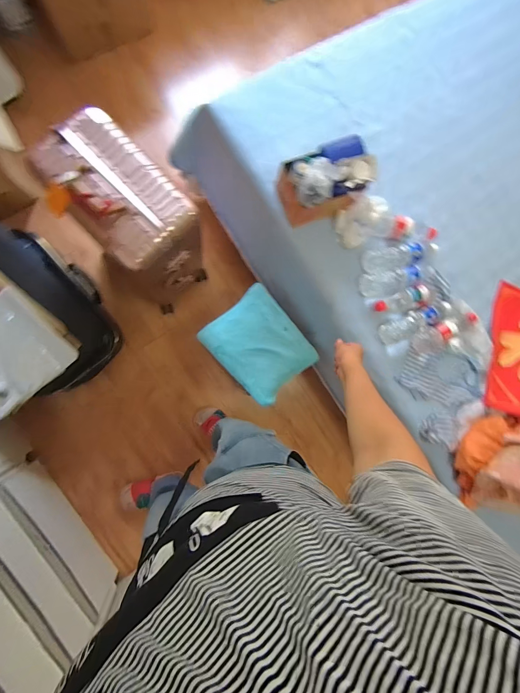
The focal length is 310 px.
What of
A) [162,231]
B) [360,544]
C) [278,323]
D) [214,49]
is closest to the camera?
[360,544]

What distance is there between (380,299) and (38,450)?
1295 millimetres

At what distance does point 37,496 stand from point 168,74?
175.1cm

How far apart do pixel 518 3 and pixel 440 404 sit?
1426 mm

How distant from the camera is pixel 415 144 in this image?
0.93 meters

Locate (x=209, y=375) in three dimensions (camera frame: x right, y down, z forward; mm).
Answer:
(-216, 126, 1303)

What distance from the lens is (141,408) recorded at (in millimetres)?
1254

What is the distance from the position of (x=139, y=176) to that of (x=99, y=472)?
1.08m

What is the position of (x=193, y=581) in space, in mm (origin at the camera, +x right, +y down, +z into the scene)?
(-54, 192, 249)

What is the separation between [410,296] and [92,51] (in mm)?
1446

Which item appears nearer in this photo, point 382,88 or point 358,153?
point 358,153

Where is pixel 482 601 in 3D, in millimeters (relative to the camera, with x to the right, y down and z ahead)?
(125, 144, 172)

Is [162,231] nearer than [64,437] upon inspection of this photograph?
Yes

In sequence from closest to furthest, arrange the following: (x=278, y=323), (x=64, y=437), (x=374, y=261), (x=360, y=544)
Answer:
1. (x=360, y=544)
2. (x=374, y=261)
3. (x=278, y=323)
4. (x=64, y=437)

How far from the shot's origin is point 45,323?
0.92 m

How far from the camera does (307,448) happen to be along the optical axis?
139.3cm

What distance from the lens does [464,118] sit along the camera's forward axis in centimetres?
95.6

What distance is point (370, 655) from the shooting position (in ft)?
0.55

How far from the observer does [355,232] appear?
0.86 meters

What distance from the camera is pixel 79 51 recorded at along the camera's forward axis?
110.2 centimetres

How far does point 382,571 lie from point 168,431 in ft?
3.85

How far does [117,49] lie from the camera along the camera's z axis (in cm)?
118.5

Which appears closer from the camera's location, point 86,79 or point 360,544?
point 360,544
